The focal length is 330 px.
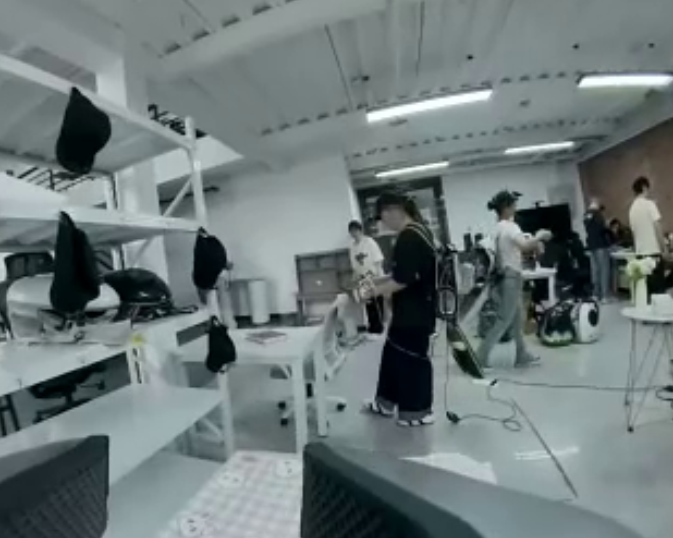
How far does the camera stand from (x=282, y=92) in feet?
10.077

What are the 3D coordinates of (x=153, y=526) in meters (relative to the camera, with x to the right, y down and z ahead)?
(-0.643, 1.046, 0.959)

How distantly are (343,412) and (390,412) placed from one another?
1.164ft

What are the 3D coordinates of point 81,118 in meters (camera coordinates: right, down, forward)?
(-0.681, -0.451, 0.699)

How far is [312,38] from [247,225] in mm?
3112

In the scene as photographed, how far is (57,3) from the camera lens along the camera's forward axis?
1044 millimetres

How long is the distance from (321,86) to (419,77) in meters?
0.998

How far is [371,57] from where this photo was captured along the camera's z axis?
2742 mm

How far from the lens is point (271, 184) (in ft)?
16.136

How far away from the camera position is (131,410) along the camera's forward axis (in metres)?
1.183

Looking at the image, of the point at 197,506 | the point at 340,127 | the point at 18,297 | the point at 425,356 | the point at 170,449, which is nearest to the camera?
the point at 197,506

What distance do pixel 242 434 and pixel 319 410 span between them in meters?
0.563

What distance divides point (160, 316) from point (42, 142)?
90.5cm

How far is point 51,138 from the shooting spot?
0.931 meters

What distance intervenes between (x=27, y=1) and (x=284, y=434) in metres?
2.964

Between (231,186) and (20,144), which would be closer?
(20,144)

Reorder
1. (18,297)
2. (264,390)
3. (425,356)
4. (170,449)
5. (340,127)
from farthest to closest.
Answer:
1. (340,127)
2. (264,390)
3. (425,356)
4. (170,449)
5. (18,297)

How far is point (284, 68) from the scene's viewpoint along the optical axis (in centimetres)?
264.1

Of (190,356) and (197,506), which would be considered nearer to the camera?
(197,506)

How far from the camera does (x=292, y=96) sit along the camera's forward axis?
10.501ft

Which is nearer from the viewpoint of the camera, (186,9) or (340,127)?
(186,9)

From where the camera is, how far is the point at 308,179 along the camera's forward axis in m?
4.937

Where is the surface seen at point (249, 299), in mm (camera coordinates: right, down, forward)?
(-1261, 451, 4765)
